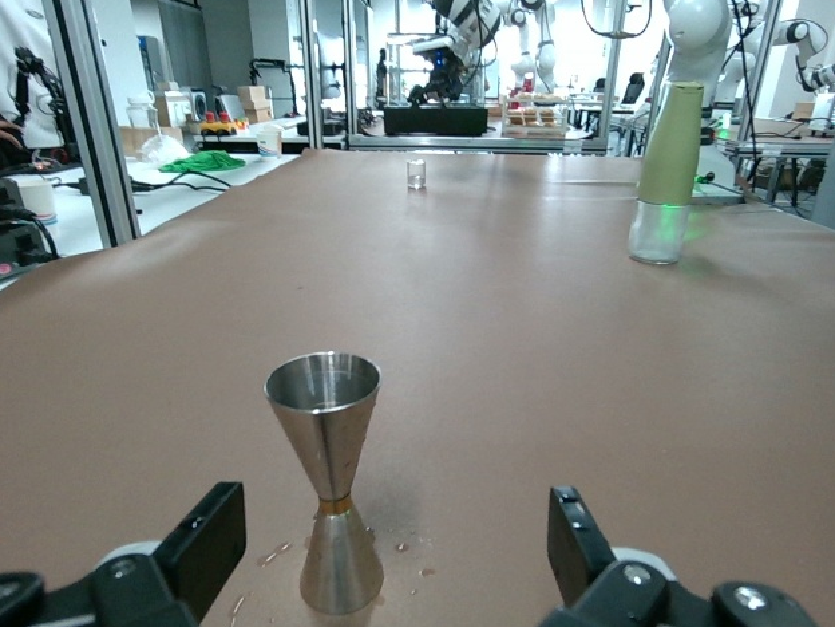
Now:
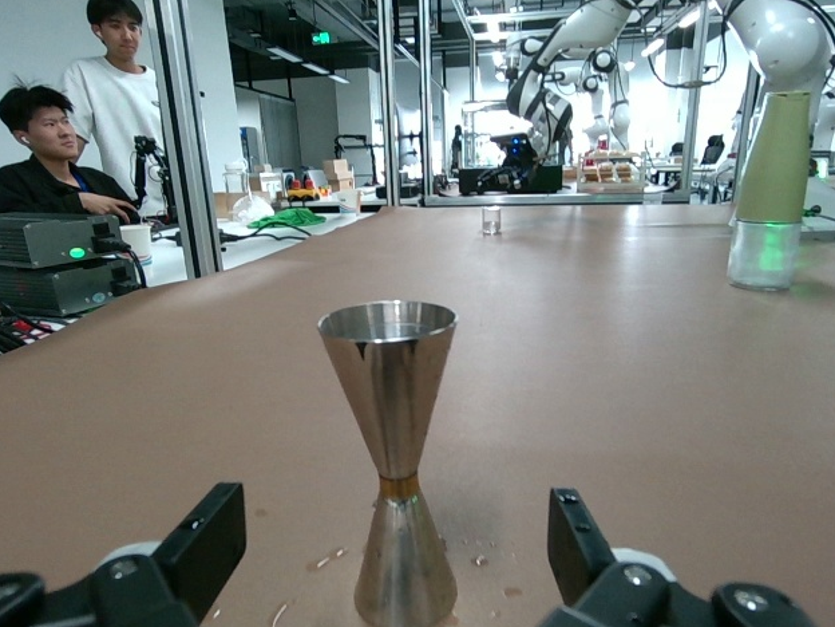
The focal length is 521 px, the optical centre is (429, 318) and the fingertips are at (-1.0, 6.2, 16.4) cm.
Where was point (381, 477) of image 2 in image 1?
[321, 499]
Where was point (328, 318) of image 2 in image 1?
[271, 376]
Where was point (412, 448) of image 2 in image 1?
[346, 478]
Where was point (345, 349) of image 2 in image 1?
[289, 415]
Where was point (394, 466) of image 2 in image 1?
[331, 492]
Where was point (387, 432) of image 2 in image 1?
[326, 469]
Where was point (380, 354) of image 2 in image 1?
[320, 419]
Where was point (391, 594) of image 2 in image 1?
[330, 586]
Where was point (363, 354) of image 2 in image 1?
[305, 419]
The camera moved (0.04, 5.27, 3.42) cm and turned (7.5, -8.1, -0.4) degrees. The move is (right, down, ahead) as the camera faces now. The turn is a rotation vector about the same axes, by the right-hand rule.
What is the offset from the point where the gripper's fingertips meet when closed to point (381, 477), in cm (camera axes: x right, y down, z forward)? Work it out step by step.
In image 1: (321, 499)
Lens distortion: small
With the camera's turn undone = (321, 499) rotated by (-7.5, 8.1, 0.4) degrees = (391, 575)
Disparity in y = 575 - 477 = 98 px
Pixels from centre = 575 - 318 = 257 px
Depth = (focal length × move down - pixels from centre × move ahead) / disparity = (521 × 5.27 - 257 × 3.42) / 98 = (2745.67 - 878.94) / 98 = 1866.73 / 98 = 19.0 cm
Right of the camera = (x - centre x) × depth / focal length = (381 - 429) × 19.0 / 521 = -1.8 cm
Down from the camera = (y - centre y) × depth / focal length = (477 - 318) × 19.0 / 521 = 5.8 cm
Offset = (right, down, depth) - fingertips = (-1.8, 5.8, 19.0) - (-1.0, 6.2, 16.4) = (-0.8, -0.4, 2.6) cm
Between the fingers? no
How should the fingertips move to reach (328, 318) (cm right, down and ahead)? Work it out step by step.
In image 1: (271, 376)
Lens distortion: small
With the camera's turn undone = (271, 376) rotated by (-7.5, 8.1, 0.4) degrees = (345, 443)
Disparity in y = 443 - 318 = 125 px
Pixels from centre = 443 - 318 = 125 px
Depth = (focal length × move down - pixels from centre × move ahead) / disparity = (521 × 5.27 - 125 × 3.42) / 125 = (2745.67 - 427.5) / 125 = 2318.17 / 125 = 18.5 cm
Right of the camera = (x - centre x) × depth / focal length = (328 - 429) × 18.5 / 521 = -3.6 cm
Down from the camera = (y - centre y) × depth / focal length = (318 - 318) × 18.5 / 521 = 0.0 cm
Offset = (right, down, depth) - fingertips = (-3.6, 0.0, 18.5) - (-1.0, 6.2, 16.4) = (-2.6, -6.2, 2.1) cm
Between the fingers? no
